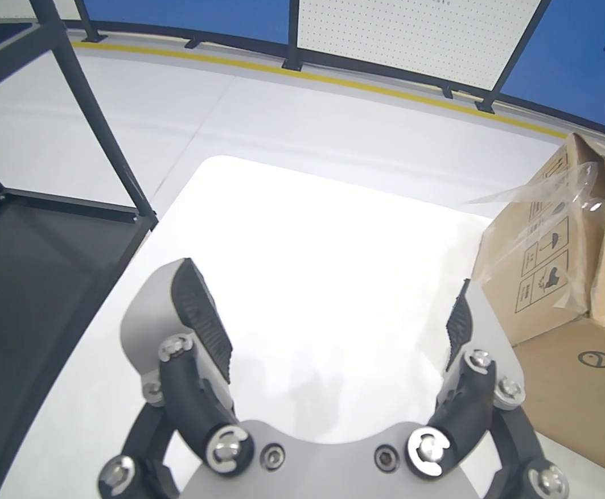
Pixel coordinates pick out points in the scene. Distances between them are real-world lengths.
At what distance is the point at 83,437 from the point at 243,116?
1651 mm

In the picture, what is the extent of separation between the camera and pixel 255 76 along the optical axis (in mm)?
1871

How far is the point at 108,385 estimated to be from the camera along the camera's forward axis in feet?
0.794

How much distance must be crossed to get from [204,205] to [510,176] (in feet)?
5.906

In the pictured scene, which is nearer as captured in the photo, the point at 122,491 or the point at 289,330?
the point at 122,491

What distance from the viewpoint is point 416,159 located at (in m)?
1.509

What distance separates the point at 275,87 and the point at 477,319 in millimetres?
2038

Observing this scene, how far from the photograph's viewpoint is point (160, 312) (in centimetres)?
8.5

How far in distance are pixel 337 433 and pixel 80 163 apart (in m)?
1.572

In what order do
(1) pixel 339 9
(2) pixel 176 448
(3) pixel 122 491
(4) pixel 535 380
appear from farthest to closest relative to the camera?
(1) pixel 339 9, (2) pixel 176 448, (4) pixel 535 380, (3) pixel 122 491

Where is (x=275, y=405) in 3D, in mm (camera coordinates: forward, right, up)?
(237, -25, -141)

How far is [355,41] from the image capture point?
6.041ft

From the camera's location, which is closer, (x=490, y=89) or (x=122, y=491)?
(x=122, y=491)

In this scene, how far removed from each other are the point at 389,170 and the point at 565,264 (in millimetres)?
1371

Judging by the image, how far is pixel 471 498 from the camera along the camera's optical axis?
0.043m

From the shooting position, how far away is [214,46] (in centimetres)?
205.4

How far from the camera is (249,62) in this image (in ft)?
6.468

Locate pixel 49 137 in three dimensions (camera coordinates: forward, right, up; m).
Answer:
(1.367, -1.222, 0.540)

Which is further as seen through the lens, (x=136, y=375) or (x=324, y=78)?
(x=324, y=78)

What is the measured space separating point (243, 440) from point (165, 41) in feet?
8.819

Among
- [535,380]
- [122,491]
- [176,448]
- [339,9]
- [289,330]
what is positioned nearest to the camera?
[122,491]

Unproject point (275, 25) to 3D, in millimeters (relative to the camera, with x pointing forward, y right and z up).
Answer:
(1823, -183, 1462)

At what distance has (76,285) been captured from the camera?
20.44 inches
